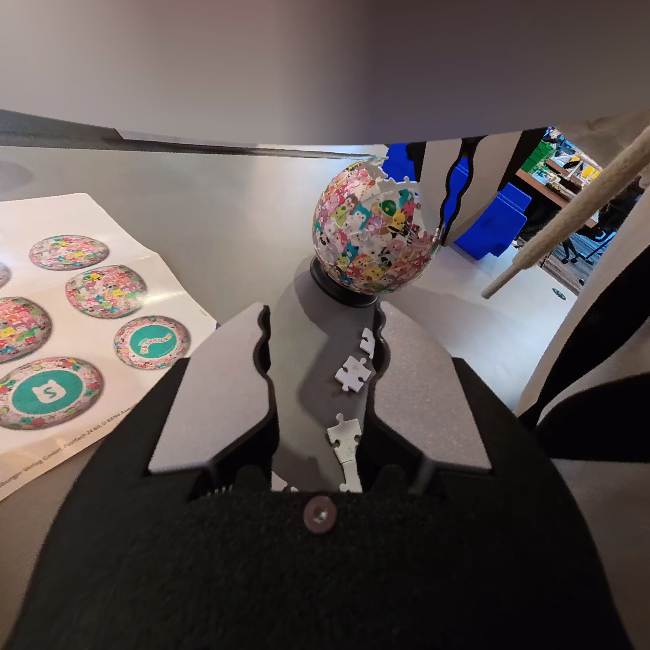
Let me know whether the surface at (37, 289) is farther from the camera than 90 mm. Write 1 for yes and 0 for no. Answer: 1
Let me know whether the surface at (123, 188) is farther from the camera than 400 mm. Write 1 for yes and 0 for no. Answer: 0
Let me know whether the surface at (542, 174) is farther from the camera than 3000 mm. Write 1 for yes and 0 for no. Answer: 0
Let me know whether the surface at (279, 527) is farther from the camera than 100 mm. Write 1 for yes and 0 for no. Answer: 0
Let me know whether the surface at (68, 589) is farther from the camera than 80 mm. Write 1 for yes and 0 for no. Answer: 0
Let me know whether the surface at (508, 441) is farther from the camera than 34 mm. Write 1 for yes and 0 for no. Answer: 1
